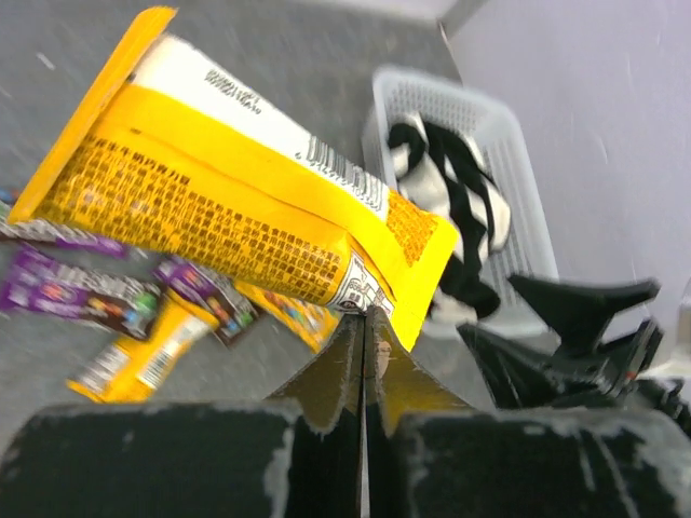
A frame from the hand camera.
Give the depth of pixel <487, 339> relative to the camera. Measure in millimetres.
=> 358 millimetres.
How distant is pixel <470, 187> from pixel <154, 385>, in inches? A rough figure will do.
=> 18 inches.
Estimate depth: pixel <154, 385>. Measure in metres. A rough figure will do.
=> 0.44 metres.
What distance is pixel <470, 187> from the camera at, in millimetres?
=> 626 millimetres.
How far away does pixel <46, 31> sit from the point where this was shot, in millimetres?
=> 509 millimetres.
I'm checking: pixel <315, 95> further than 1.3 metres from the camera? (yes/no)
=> No.
